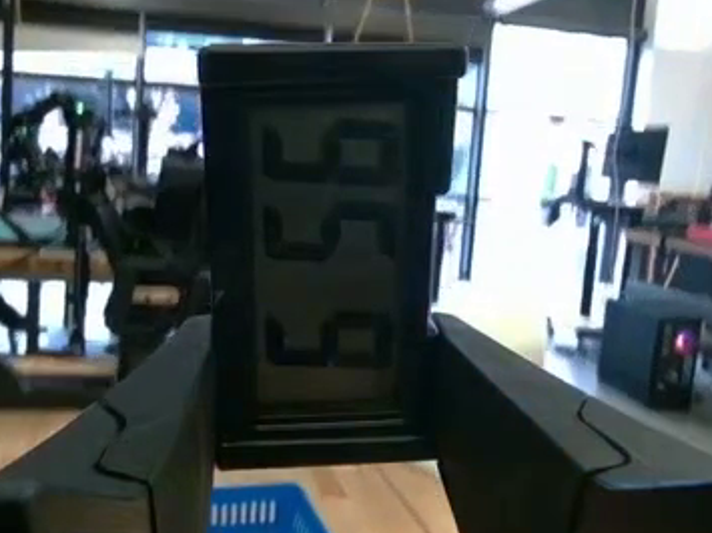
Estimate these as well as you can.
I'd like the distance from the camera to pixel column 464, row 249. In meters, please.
Close to 4.9 m.

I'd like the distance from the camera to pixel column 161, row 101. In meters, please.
Close to 4.0 m.

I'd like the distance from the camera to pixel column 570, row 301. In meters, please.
Close to 4.4 m.

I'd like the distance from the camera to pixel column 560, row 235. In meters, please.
Close to 4.6 m.

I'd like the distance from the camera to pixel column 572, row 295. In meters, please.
Close to 4.4 m.

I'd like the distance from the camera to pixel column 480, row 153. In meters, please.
Close to 4.8 m.

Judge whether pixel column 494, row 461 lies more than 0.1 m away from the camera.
Nope.

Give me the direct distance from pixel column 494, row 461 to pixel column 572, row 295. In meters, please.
My estimate is 4.6 m.

